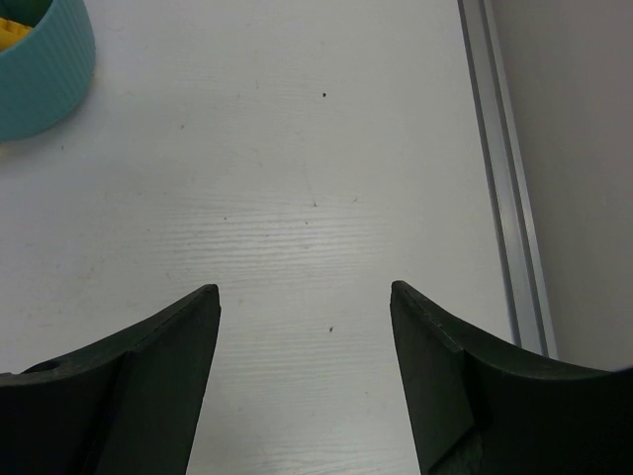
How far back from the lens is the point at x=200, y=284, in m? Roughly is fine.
0.29 m.
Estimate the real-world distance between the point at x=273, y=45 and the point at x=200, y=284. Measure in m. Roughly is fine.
0.22 m.
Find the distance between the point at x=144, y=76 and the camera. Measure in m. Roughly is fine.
0.31 m.
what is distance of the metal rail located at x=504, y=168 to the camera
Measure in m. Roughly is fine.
0.40 m.
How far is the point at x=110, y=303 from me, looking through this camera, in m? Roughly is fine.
0.27 m.
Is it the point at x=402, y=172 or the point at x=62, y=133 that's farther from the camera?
The point at x=402, y=172.
